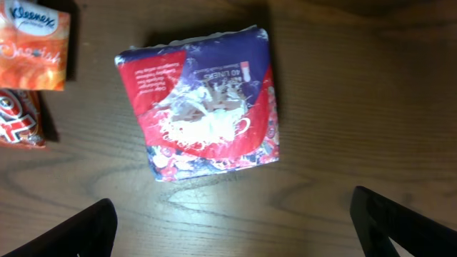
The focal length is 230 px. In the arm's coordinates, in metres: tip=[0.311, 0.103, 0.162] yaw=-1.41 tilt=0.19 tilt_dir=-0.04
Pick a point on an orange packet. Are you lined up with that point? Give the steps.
Orange packet: pixel (33, 24)
Spot straight below the gripper: (222, 137)
Gap right in the picture ≈ -0.160 m
Gap up in the picture ≈ 0.095 m
Picture right, in the arm's axes = (cos(yaw), sin(yaw)) = (cos(-1.41), sin(-1.41)) = (0.160, -0.987)
Picture up, in the arm's axes = (-sin(yaw), cos(yaw)) = (0.987, 0.160)
Move = gap right · picture right + gap up · picture up = -0.160 · (0.160, -0.987) + 0.095 · (0.987, 0.160) = (0.068, 0.173) m
New position = tip + move = (0.311, 0.103) + (0.068, 0.173) = (0.379, 0.276) m
Distance to move = √(0.068² + 0.173²) = 0.186 m
Lined up (within 0.02 m)? 0.186 ≥ 0.02, so no
